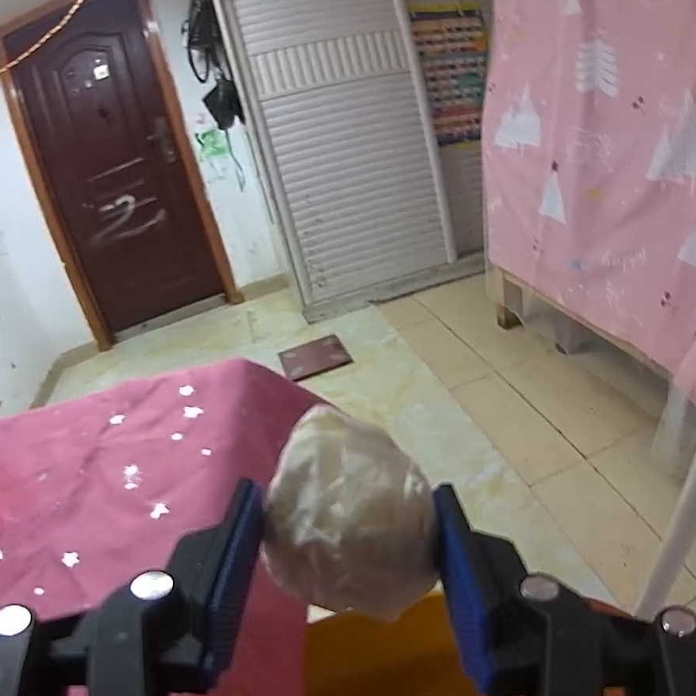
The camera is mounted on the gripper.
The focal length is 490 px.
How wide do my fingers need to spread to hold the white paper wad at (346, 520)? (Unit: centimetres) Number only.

4.2

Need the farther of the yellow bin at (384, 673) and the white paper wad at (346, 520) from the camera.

yellow bin

